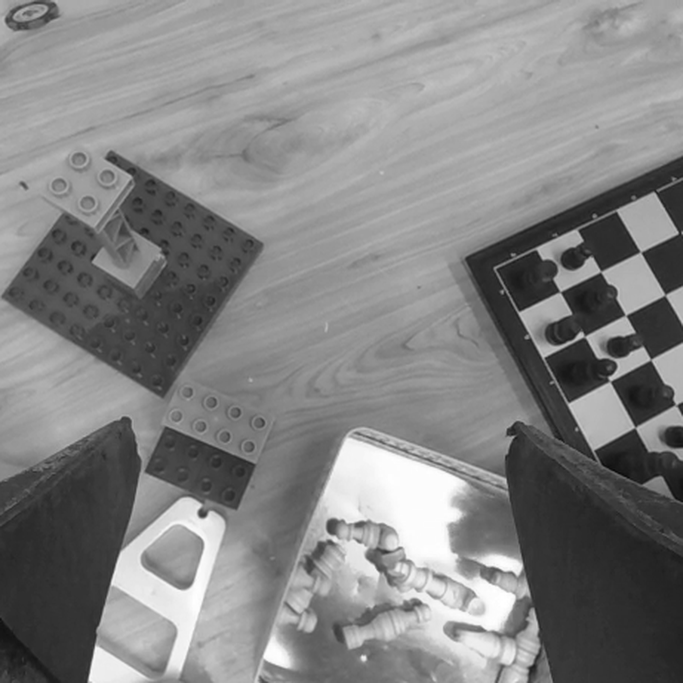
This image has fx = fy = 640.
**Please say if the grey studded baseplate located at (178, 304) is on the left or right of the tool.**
left

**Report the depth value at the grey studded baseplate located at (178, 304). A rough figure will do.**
436 millimeters

